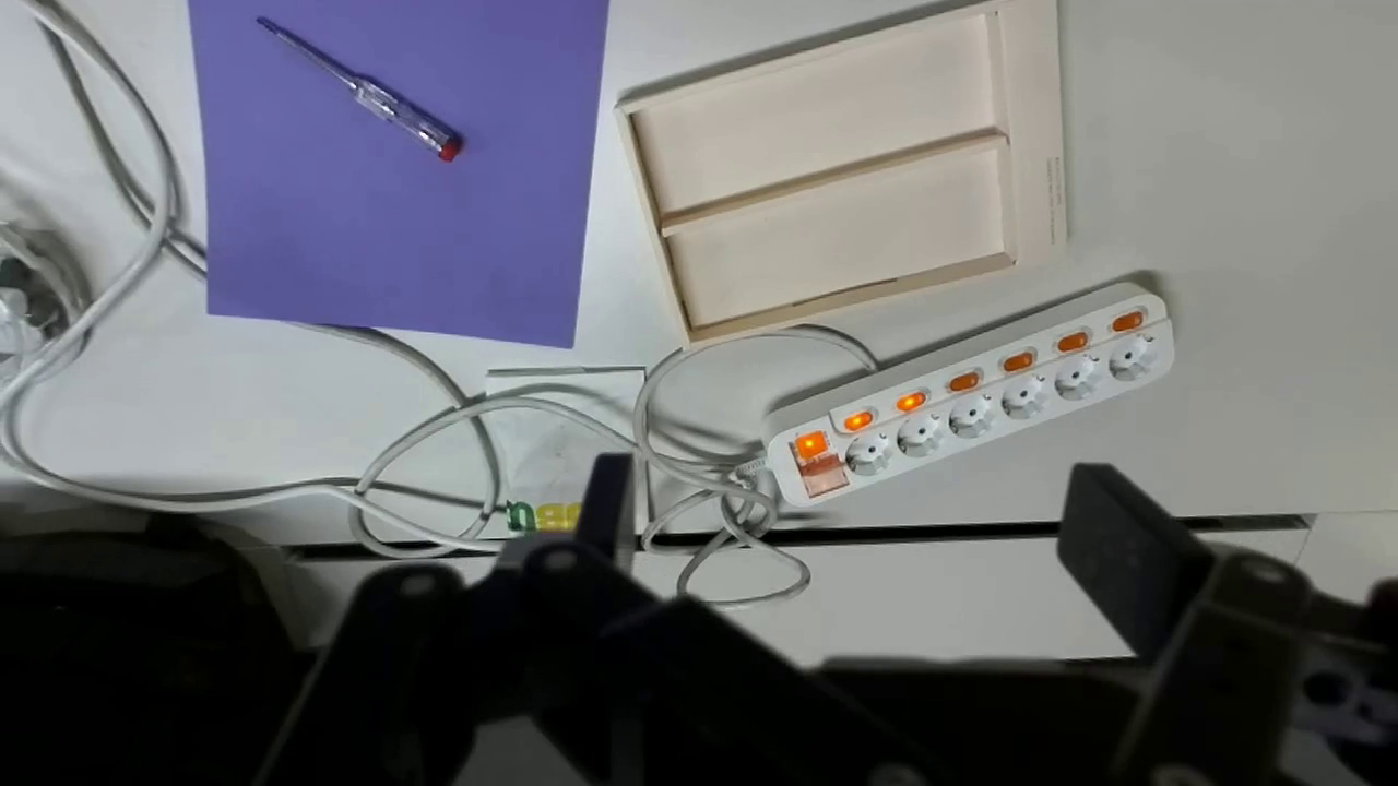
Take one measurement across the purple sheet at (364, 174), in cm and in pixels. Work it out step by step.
True span: about 25.9 cm
Endpoints: (206, 174), (590, 174)
Span in pixels = 590 - 206 = 384 px
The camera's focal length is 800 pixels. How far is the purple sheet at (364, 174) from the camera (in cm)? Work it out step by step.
Distance from the camera = focal length * true span / span in pixels = 800 * 25.9 / 384 = 54.0 cm
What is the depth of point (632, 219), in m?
0.58
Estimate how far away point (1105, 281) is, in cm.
61.5
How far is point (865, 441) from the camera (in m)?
0.62
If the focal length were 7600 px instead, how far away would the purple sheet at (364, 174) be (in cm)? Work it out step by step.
Distance from the camera = focal length * true span / span in pixels = 7600 * 25.9 / 384 = 512.6 cm
